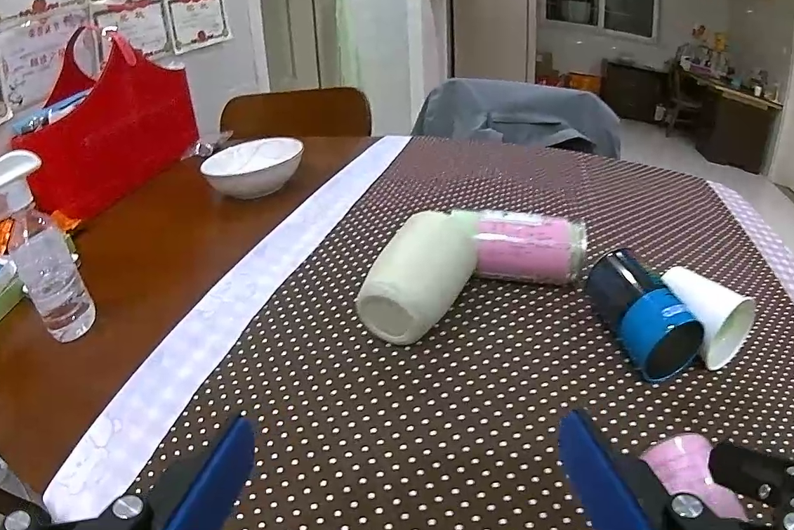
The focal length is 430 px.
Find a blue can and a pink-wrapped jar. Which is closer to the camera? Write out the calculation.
Blue can: pixel (660, 333), depth ~ 28.1 cm
Pink-wrapped jar: pixel (519, 247), depth ~ 38.5 cm
Comparison: 28.1 < 38.5
Closer: blue can
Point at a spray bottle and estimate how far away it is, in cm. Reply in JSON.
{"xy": [36, 247], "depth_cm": 32.5}
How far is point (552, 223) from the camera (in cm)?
38.6
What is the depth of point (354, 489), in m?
0.253
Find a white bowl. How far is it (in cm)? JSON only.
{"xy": [239, 181], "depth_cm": 58.2}
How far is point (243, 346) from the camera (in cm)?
36.1
